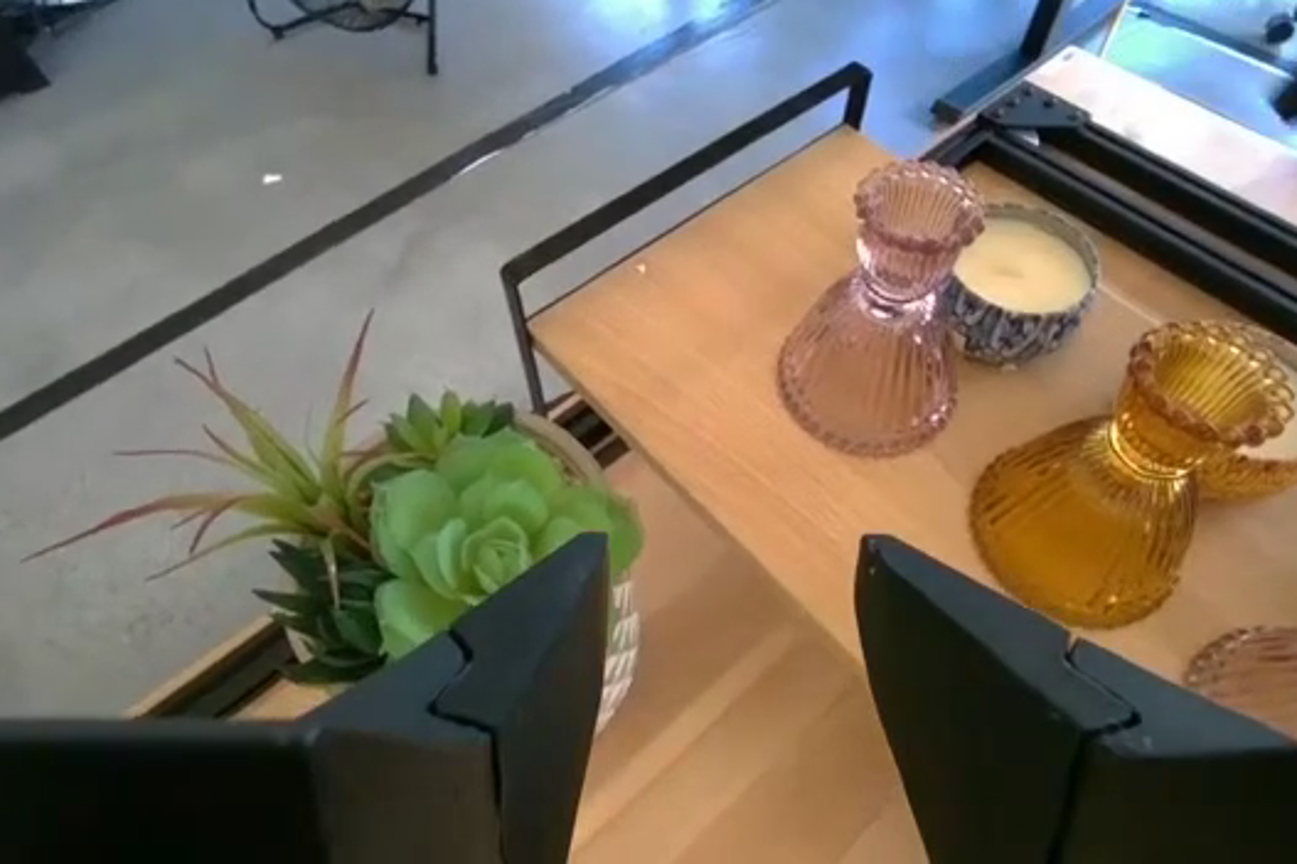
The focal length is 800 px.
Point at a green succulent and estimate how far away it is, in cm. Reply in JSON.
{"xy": [471, 515], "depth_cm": 27.6}
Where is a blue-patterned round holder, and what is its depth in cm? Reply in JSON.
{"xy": [1002, 336], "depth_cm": 29.9}
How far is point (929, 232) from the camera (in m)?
0.234
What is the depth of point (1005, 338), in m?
0.299
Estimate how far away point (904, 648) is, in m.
0.089
